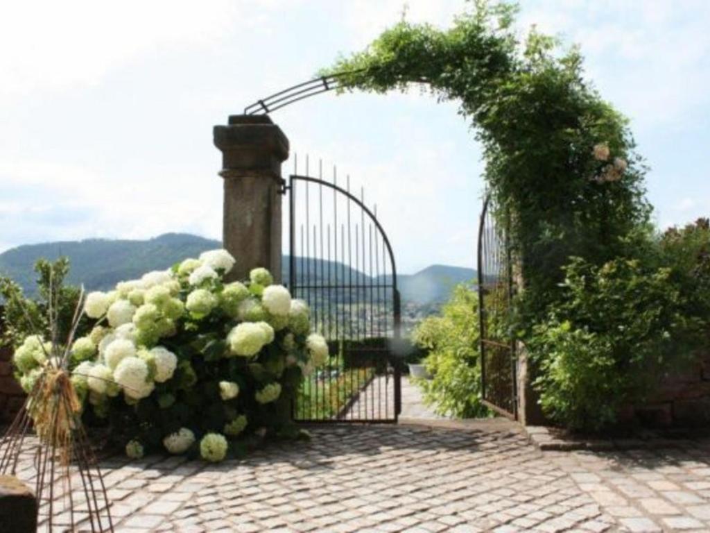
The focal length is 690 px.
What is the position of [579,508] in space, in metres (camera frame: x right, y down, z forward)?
(1.31, 1.40, 4.02)

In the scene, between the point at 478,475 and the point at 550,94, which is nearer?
the point at 478,475

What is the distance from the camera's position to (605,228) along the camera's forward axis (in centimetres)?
635

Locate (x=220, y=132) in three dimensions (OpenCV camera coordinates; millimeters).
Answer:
(-1300, -1300, 6703)

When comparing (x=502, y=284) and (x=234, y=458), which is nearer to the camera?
(x=234, y=458)

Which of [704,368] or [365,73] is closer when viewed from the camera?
[704,368]

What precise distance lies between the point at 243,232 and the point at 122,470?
8.37 feet

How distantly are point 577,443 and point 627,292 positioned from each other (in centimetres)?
131

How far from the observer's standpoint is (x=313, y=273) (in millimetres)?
7133

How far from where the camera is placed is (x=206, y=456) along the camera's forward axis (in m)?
5.20

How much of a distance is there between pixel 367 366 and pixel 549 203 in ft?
29.7

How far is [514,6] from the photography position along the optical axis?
7.07 meters

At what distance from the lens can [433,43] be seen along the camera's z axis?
23.1ft

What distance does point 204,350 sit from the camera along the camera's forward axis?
5547 millimetres

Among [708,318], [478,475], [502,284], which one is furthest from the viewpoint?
[502,284]

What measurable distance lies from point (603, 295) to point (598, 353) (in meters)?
0.49

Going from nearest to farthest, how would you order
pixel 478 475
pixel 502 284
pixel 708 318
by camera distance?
pixel 478 475, pixel 708 318, pixel 502 284

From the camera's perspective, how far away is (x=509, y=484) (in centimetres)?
456

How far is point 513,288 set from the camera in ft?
21.8

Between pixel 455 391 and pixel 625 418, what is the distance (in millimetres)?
2877

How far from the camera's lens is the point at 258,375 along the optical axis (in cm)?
564

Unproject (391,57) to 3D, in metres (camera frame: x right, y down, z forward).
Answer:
(0.38, -2.15, 7.14)

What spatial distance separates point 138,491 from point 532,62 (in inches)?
202
